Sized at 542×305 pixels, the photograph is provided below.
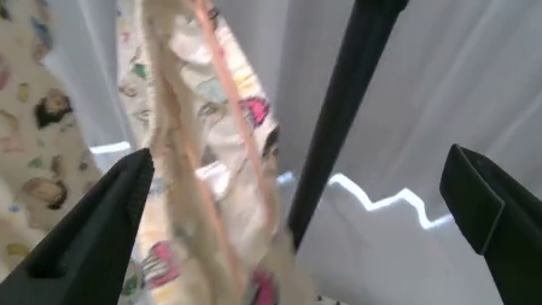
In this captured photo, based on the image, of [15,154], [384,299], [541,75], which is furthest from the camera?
[384,299]

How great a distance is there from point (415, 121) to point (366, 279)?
1.746 ft

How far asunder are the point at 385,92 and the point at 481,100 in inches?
9.50

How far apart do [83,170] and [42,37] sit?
166 mm

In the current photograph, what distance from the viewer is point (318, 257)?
1.25 m

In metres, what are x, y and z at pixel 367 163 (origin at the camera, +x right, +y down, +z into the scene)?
(0.311, 0.035, 1.254)

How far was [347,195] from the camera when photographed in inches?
54.76

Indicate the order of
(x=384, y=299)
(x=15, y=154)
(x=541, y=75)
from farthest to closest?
(x=384, y=299) > (x=541, y=75) > (x=15, y=154)

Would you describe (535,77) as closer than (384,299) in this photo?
Yes

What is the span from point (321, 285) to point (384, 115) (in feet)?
1.82

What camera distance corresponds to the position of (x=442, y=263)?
129.4 cm

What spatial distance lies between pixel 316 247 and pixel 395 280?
274 mm

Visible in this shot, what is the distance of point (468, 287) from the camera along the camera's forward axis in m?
1.26

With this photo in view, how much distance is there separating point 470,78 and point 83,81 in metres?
1.04

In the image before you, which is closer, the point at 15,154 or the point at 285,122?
the point at 15,154

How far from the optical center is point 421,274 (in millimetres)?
1270

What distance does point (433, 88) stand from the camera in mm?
962

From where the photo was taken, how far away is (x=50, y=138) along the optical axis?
0.43m

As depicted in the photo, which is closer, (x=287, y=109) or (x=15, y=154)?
(x=15, y=154)

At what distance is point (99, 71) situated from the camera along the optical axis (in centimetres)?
109.0

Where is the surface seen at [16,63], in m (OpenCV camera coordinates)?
(-0.247, -0.087, 0.377)

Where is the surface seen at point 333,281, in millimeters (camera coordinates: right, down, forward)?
(199, 408, 1213)

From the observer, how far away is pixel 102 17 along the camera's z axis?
3.058 ft
